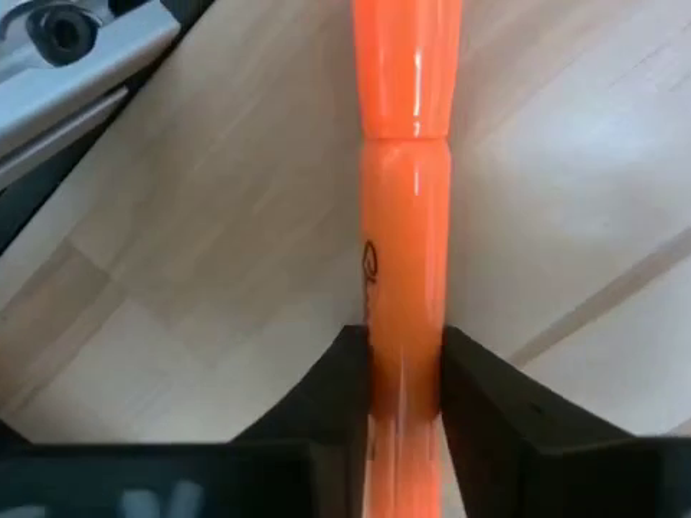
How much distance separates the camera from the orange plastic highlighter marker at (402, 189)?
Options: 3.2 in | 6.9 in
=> 3.2 in
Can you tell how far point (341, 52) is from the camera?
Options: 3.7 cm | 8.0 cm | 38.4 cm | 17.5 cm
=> 8.0 cm
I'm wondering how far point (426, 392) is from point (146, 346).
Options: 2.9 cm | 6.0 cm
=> 6.0 cm
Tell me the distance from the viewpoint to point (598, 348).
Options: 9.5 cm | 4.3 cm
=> 9.5 cm
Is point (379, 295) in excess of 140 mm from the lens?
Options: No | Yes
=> No
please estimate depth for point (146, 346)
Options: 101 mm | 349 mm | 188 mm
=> 101 mm
